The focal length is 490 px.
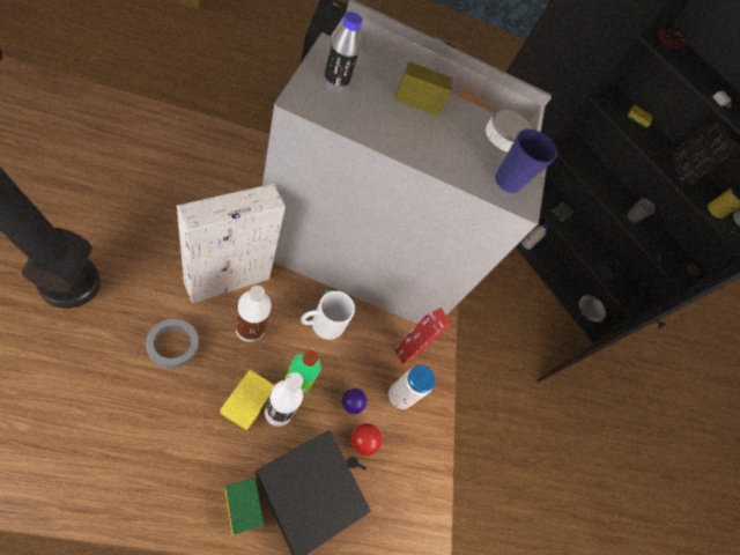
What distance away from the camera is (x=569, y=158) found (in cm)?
224.4

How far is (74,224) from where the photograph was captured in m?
1.134

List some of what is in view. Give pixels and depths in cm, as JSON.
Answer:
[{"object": "box", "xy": [229, 241], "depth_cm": 96.5}, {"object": "mug", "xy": [333, 310], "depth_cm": 121.2}]

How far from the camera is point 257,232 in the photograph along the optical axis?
989 mm

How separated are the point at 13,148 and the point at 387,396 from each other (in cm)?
108.2

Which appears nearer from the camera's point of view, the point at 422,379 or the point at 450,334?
the point at 422,379

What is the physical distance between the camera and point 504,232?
2.962ft

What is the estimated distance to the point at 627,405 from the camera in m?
2.385

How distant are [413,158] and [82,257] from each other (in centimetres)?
68.7

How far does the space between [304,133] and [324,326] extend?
0.454 metres

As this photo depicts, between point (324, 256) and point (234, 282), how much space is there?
217 millimetres

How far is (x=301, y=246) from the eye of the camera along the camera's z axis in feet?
3.738

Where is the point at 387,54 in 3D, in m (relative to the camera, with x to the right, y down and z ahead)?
(0.040, -0.501, 1.100)

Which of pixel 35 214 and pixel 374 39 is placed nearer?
pixel 35 214

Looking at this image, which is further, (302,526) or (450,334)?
(450,334)

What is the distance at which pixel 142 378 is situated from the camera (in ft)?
3.336

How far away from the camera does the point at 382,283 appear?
1.163m

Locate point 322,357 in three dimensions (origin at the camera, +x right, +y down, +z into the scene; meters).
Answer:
(-0.113, 0.189, 1.148)
